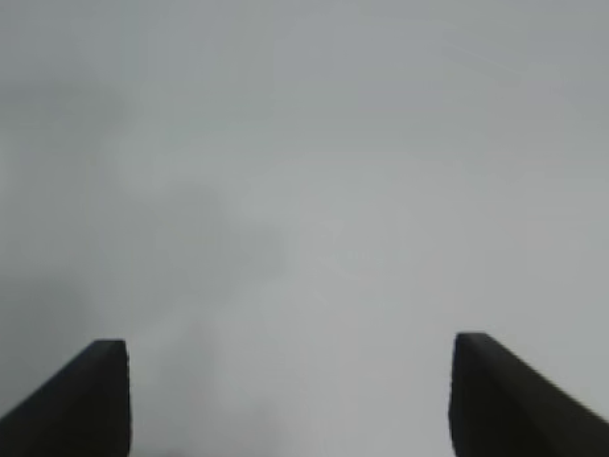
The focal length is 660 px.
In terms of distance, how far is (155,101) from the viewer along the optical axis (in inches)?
15.70

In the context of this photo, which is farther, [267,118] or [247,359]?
[267,118]

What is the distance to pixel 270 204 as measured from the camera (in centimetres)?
37.3

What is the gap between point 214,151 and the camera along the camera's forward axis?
15.19 inches

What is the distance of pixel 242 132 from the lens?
0.393 metres

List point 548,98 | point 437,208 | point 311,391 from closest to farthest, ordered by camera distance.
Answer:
point 311,391 → point 437,208 → point 548,98

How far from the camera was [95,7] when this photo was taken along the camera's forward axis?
428 mm

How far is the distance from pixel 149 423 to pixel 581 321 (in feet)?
0.742

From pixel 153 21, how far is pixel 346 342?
9.57 inches

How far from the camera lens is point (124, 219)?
362 millimetres

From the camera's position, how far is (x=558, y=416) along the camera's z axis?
89 millimetres

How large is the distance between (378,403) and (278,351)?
0.055m

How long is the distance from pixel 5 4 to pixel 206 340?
0.265 meters

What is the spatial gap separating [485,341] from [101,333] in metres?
0.259

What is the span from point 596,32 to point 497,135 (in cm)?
11.5

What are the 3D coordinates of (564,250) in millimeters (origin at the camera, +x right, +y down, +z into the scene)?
(143, 12, 375)

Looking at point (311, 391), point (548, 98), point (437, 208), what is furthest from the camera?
point (548, 98)

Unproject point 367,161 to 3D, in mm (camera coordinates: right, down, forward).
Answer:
(37, -39, 391)

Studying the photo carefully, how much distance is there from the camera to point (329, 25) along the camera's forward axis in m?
0.436

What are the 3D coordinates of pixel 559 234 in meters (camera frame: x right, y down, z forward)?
(0.142, 0.003, 0.379)

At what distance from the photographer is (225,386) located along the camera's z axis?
1.072 feet

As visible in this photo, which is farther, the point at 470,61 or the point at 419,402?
the point at 470,61

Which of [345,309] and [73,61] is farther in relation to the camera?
[73,61]
